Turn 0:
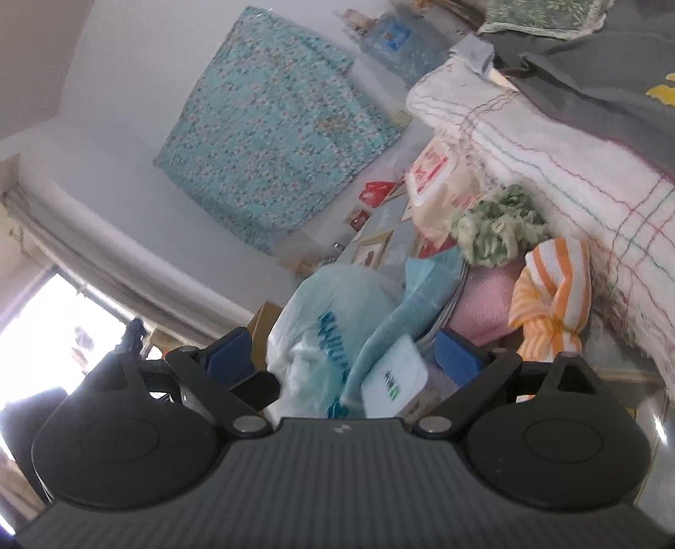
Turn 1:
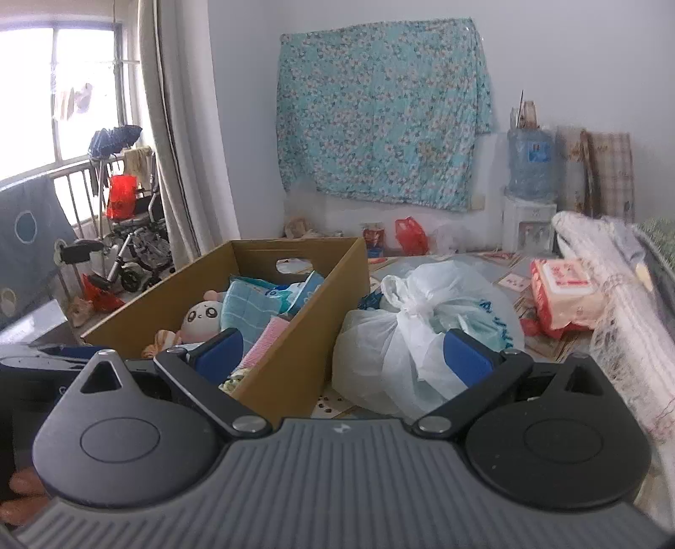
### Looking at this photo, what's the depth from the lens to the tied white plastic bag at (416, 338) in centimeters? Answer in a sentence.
It's roughly 29cm from the lens.

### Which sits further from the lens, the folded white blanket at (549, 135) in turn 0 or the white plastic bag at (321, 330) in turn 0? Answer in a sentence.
I think the white plastic bag.

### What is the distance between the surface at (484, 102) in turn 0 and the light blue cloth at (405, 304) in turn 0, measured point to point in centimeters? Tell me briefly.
About 25cm.

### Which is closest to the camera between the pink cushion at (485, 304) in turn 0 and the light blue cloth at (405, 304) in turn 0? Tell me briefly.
Should be the pink cushion.

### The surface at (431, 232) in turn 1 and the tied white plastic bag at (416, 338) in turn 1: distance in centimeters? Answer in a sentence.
My estimate is 169cm.

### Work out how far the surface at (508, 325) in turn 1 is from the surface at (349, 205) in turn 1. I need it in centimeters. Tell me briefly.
176cm

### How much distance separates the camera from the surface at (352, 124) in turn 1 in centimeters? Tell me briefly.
Close to 180cm.

